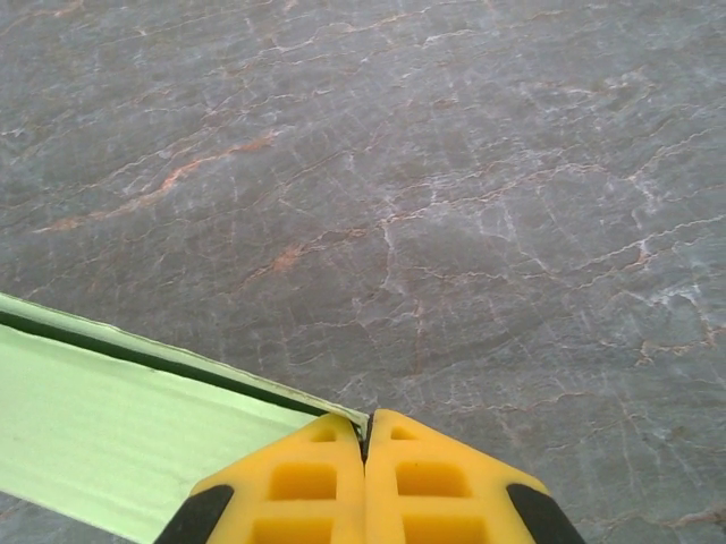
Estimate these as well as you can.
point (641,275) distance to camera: 23 centimetres
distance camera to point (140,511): 11 centimetres
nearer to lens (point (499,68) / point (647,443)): point (647,443)
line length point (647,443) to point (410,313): 12 centimetres
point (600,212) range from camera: 25 centimetres
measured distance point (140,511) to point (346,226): 19 centimetres
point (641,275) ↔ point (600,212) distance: 4 centimetres
